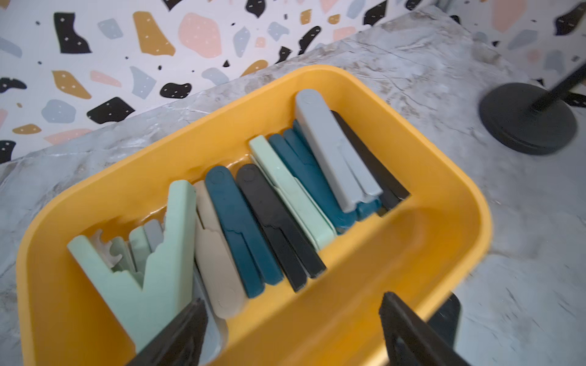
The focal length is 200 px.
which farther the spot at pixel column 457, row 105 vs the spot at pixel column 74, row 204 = spot at pixel column 457, row 105
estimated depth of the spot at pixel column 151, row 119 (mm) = 311
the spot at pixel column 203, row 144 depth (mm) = 226
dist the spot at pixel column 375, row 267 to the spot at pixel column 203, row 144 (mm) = 225
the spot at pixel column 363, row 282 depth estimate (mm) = 215
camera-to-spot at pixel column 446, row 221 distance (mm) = 203
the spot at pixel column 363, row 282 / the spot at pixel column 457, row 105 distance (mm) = 294
